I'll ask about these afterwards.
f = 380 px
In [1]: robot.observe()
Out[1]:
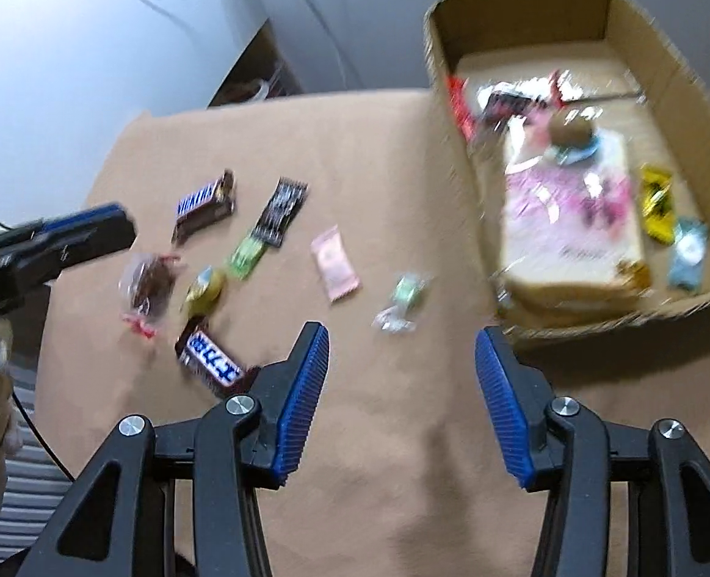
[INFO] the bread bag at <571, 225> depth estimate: 0.165 meters.
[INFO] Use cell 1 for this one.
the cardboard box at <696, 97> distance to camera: 0.136 meters.
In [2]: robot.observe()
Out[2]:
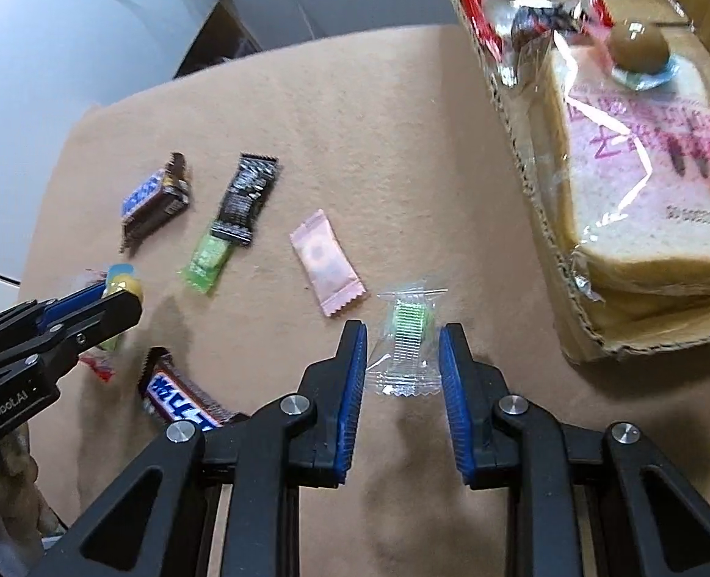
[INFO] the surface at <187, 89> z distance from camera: 0.256 meters.
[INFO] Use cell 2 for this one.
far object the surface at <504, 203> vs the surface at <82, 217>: The surface at <82, 217>.
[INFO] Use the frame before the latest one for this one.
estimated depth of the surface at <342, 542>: 0.197 meters.
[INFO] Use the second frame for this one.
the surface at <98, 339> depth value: 0.150 meters.
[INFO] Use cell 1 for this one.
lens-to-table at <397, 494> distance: 0.196 meters.
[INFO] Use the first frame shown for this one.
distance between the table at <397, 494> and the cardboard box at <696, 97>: 0.306 meters.
